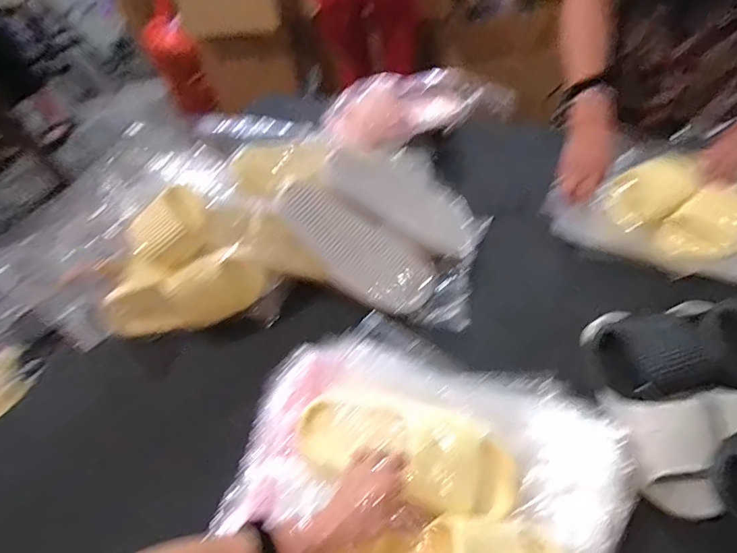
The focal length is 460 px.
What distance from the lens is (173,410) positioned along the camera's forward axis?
0.756 m

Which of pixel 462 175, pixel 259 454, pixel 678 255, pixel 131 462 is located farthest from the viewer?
pixel 462 175

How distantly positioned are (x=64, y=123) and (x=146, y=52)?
503 mm

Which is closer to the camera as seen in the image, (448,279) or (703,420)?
(703,420)

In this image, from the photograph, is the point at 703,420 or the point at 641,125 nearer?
the point at 703,420

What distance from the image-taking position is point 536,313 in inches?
27.59

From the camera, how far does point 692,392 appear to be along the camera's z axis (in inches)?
21.73

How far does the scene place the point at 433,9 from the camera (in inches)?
68.96

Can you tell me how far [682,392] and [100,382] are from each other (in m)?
0.815

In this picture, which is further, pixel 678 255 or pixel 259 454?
pixel 678 255

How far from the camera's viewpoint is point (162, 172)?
0.782 m

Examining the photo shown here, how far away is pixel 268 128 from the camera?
76.2cm

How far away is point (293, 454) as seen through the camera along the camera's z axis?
571mm

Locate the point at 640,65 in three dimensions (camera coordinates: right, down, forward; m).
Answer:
(0.481, -0.374, 0.781)

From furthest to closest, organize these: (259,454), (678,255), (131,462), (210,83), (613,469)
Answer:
(210,83) > (131,462) > (678,255) > (259,454) > (613,469)

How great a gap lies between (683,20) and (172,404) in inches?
41.04

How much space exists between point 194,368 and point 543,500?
1.769ft

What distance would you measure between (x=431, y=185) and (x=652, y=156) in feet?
1.316

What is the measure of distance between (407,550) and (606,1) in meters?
0.881

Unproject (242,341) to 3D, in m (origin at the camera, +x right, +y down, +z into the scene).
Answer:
(-0.202, 0.105, 0.746)

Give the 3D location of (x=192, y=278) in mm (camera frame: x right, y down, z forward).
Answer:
(-254, 3, 676)

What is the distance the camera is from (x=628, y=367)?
1.843 ft

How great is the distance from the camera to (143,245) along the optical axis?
69.2cm
